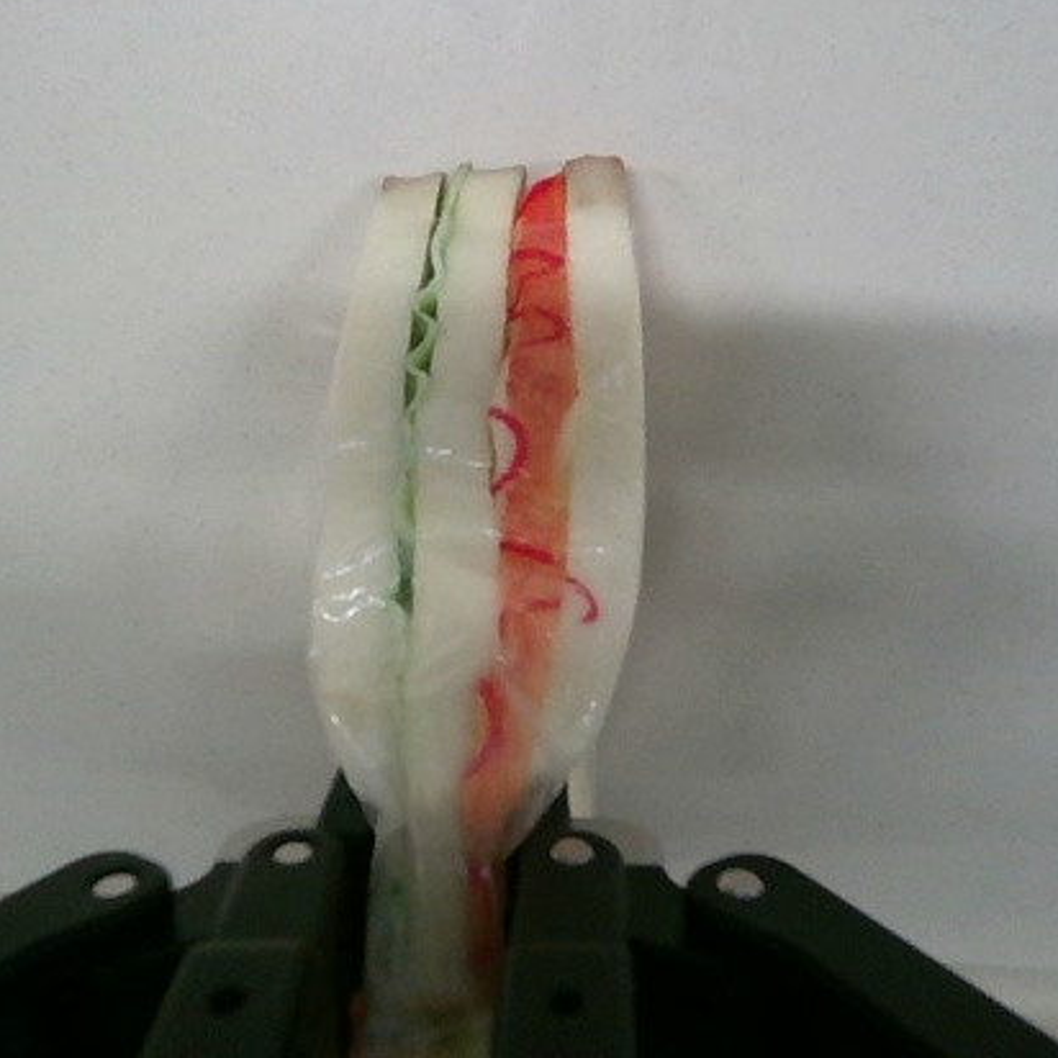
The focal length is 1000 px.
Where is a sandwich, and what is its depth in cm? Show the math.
Position in the image: (481, 520)
Edge pixels: (311, 597), (631, 616)
Span in pixels = √((631 - 311)² + (616 - 597)²) = 321 px
Real span ≈ 4.4 cm
Depth = focal length × real span / span in pixels = 1000 × 4.4 / 321 = 13.7 cm
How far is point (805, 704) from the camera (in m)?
0.223
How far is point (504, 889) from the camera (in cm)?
12.3
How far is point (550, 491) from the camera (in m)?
0.138
